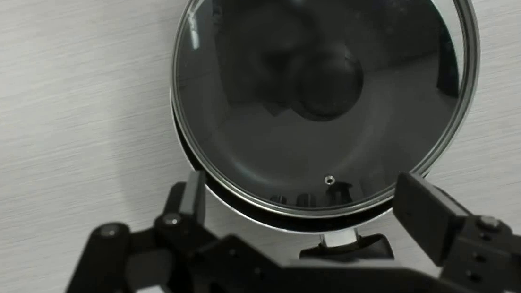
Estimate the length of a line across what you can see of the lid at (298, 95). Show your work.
True span ≈ 24.6 cm
Edges: (172, 95), (471, 95)
Span in the image = 471 - 172 = 299 px
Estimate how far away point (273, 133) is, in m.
0.40
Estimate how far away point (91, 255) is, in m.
0.10
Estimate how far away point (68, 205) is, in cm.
42.9
